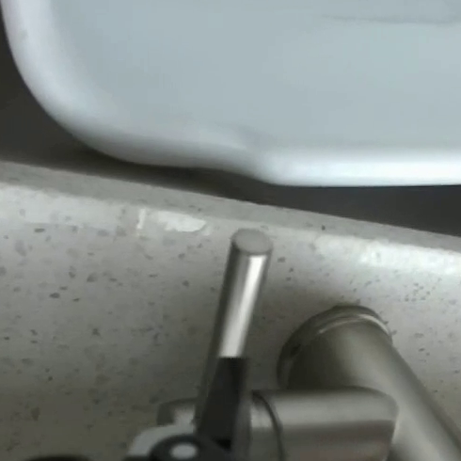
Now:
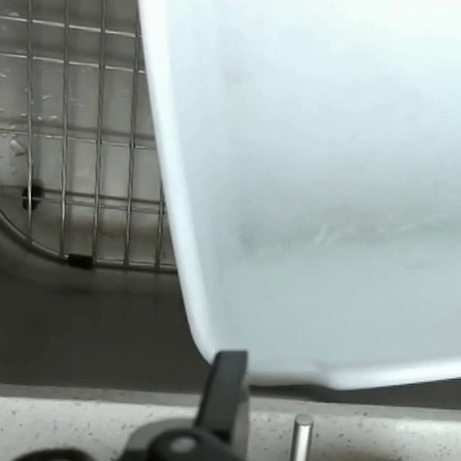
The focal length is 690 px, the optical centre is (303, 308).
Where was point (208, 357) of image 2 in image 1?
[42, 94]
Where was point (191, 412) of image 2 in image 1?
[11, 196]
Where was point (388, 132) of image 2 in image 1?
out of view
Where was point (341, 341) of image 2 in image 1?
[277, 105]
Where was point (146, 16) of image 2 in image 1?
out of view
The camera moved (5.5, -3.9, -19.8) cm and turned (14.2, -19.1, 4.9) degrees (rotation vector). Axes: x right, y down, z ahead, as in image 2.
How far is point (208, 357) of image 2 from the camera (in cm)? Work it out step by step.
Same point in image 1: (42, 94)
Lens distortion: small
Without the rotation = (42, 94) rotated by (-14.2, 19.1, -4.9) degrees = (281, 292)
Shift in x = 281 − 208 = 73 px
Pixels from centre = 281 − 303 = -22 px
Depth = (focal length × move right − pixels from centre × move ahead) ÷ shift = (690 × 5.5 − (-22) × (-19.8)) ÷ 73 = (3795 − 435.6) ÷ 73 = 3359.4 ÷ 73 = 46.0 cm
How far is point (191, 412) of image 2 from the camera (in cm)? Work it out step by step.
Same point in image 1: (11, 196)
Lens distortion: small
Without the rotation = (11, 196) rotated by (-14.2, 19.1, -4.9) degrees = (258, 385)
Shift in x = 258 − 191 = 67 px
Pixels from centre = 258 − 303 = -45 px
Depth = (focal length × move right − pixels from centre × move ahead) ÷ shift = (690 × 5.5 − (-45) × (-19.8)) ÷ 67 = (3795 − 891) ÷ 67 = 2904 ÷ 67 = 43.3 cm
